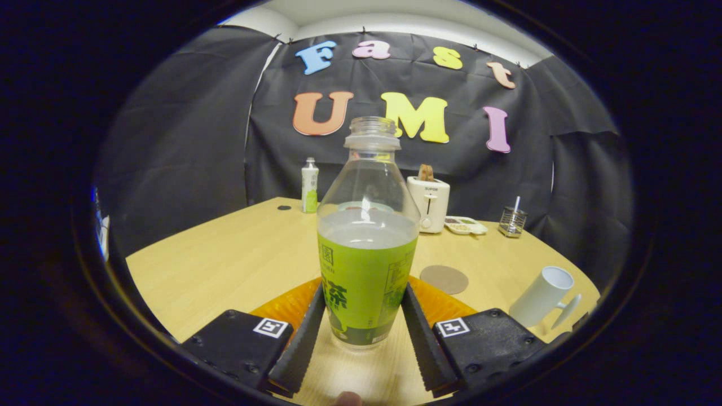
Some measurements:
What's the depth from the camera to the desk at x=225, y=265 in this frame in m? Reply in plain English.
It's about 0.236 metres away.
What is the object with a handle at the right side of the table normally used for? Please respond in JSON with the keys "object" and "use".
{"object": "mug", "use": "holding beverages for drinking"}
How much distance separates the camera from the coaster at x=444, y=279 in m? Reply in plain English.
Roughly 0.284 metres.
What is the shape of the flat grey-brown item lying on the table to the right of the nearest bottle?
Round and flat
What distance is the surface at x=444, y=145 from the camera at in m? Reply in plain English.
Roughly 0.727 metres.
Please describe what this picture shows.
A fisheye view shows a gripper around a clear plastic bottle with a green label above a light wooden table, with various objects and a dark curtain bearing colourful letters behind it.
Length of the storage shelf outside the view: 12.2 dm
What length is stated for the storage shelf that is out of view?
The stated length of the storage shelf is 12.2 dm.
